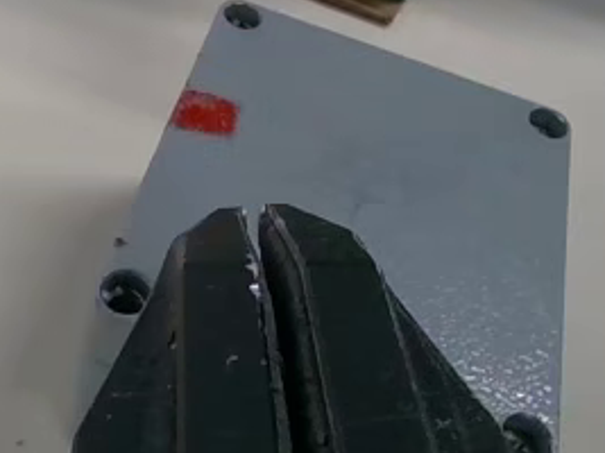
The distance from the camera to the spot at 513,331 comes out to 0.138 m.
In terms of distance to the camera, between the spot at 504,397 and the spot at 270,288 the larger belongs to the spot at 504,397.
From the look of it, the spot at 227,75 is 0.156 m from the camera.
Weighing the spot at 495,297 against the spot at 356,263 for camera distance, the nearer is the spot at 356,263.
From the viewpoint of this photo, the spot at 241,168 is 0.143 m away.
